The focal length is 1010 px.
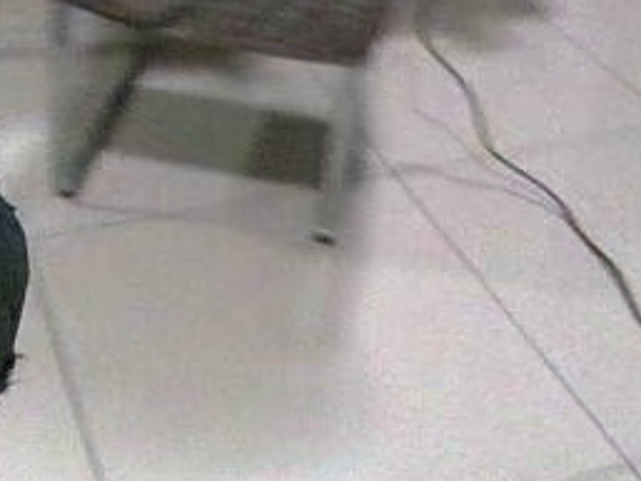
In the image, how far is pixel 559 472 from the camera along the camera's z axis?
43.25 inches

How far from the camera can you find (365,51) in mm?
1090

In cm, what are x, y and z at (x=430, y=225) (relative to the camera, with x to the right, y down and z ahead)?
(14.3, -2.2, 136.2)

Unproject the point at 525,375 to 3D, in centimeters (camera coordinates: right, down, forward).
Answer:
(23.1, 15.1, 119.0)

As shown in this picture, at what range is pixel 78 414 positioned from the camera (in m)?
1.073

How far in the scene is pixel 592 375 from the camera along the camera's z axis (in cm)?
120.3

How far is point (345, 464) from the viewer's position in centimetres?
107.2

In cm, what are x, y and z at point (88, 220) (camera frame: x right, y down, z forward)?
(-29.8, -2.6, 129.3)

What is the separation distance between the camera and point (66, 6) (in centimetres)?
112.3

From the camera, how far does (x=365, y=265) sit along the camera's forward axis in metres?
1.290

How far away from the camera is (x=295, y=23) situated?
107.7cm

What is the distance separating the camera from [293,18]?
1074 mm
